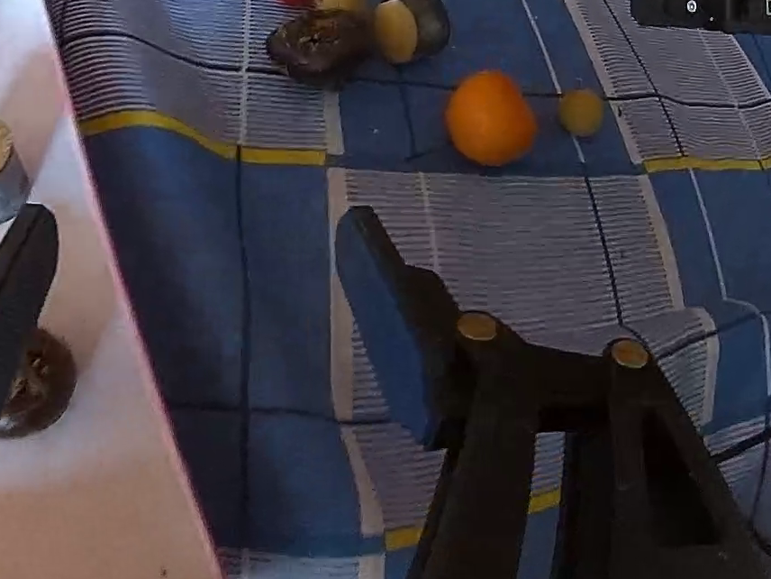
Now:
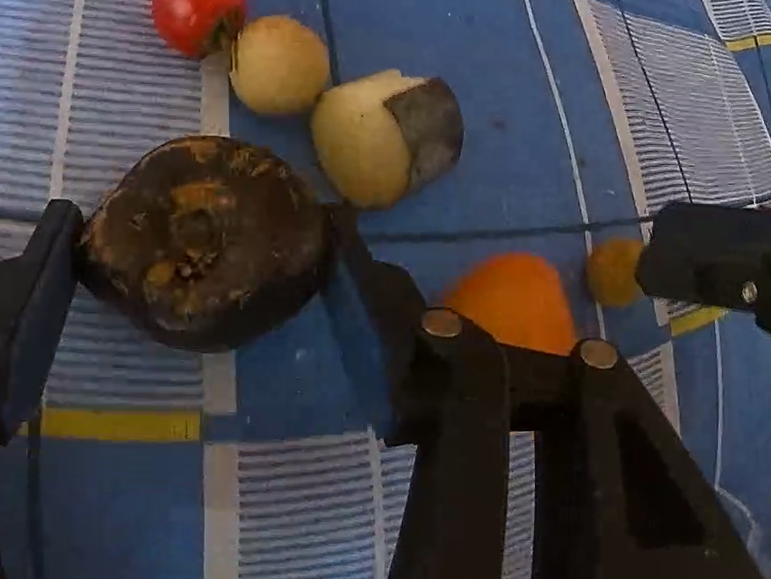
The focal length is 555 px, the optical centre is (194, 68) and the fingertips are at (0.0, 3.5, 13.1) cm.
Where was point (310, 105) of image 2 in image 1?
[368, 16]
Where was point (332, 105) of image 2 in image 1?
[379, 12]
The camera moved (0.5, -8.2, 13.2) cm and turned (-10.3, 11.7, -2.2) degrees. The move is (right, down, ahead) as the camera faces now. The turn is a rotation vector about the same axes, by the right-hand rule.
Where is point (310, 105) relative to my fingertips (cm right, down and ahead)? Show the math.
Match in image 1: (368, 16)
Lens distortion: small
With the camera's turn undone = (368, 16) rotated by (10.3, -11.7, 2.2) degrees = (256, -79)
Disparity in y = -79 − 105 = -184 px
Pixels from centre = -79 − 68 = -147 px
Depth = (focal length × move down − pixels from centre × move ahead) ÷ disparity = (555 × (-8.2) − (-147) × 13.2) ÷ (-184) = (-4551 − (-1940.4)) ÷ (-184) = -2610.6 ÷ (-184) = 14.2 cm
Right of the camera = (x − centre x) × depth ÷ focal length = (310 − 194) × 14.2 ÷ 555 = 3.0 cm
Down from the camera = (y − centre y) × depth ÷ focal length = (105 − 68) × 14.2 ÷ 555 = 0.9 cm
Offset = (right, down, depth) − fingertips = (3.0, 0.9, 14.2) − (0.0, 3.5, 13.1) = (3.0, -2.6, 1.1) cm
Between the fingers? no
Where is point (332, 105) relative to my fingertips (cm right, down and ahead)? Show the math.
Match in image 1: (379, 12)
Lens distortion: small
With the camera's turn undone = (379, 12) rotated by (10.3, -11.7, 2.2) degrees = (267, -82)
Disparity in y = -82 − 105 = -187 px
Pixels from centre = -82 − 68 = -150 px
Depth = (focal length × move down − pixels from centre × move ahead) ÷ disparity = (555 × (-8.2) − (-150) × 13.2) ÷ (-187) = (-4551 − (-1980)) ÷ (-187) = -2571 ÷ (-187) = 13.7 cm
Right of the camera = (x − centre x) × depth ÷ focal length = (332 − 194) × 13.7 ÷ 555 = 3.4 cm
Down from the camera = (y − centre y) × depth ÷ focal length = (105 − 68) × 13.7 ÷ 555 = 0.9 cm
Offset = (right, down, depth) − fingertips = (3.4, 0.9, 13.7) − (0.0, 3.5, 13.1) = (3.4, -2.6, 0.6) cm
Between the fingers? no
